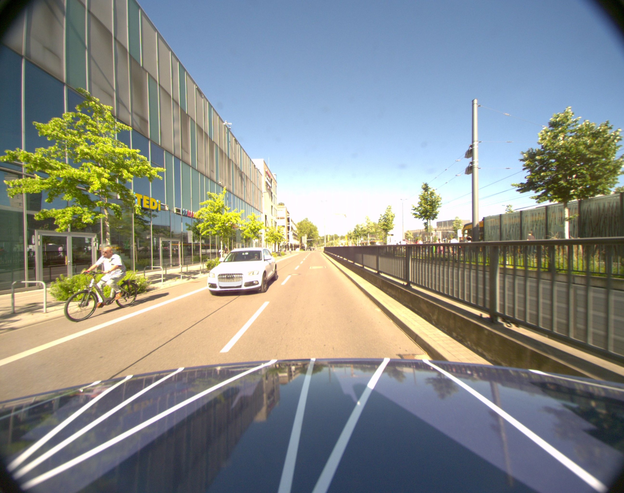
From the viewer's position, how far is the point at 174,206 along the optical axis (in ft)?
57.4

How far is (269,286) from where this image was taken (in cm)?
964

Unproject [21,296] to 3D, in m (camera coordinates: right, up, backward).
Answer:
(-10.96, -1.79, -8.23)

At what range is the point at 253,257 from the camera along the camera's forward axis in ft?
33.9

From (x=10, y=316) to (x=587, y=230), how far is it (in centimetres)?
1884

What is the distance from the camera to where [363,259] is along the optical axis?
32.3 ft

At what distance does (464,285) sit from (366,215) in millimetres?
36157

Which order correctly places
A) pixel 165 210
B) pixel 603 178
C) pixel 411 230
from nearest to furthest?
pixel 603 178 → pixel 165 210 → pixel 411 230

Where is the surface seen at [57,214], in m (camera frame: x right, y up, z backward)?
(-7.78, 1.06, -6.68)

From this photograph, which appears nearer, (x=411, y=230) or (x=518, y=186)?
(x=518, y=186)

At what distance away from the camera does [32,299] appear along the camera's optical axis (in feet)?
25.6

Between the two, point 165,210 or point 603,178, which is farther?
point 165,210

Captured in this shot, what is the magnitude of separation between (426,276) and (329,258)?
74.9 feet

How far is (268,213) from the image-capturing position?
51.9 meters

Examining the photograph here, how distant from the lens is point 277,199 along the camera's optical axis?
65.0 metres

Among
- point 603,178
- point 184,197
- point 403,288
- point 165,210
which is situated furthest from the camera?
point 184,197

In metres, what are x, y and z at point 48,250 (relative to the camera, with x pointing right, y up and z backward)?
(-50.66, -0.23, -41.98)

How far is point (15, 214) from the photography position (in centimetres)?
831

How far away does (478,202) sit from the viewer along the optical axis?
41.8 ft

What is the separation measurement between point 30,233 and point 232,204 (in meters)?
21.9

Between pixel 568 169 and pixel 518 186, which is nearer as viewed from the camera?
pixel 568 169

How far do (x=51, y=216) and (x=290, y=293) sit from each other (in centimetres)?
758

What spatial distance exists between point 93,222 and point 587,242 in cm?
1817
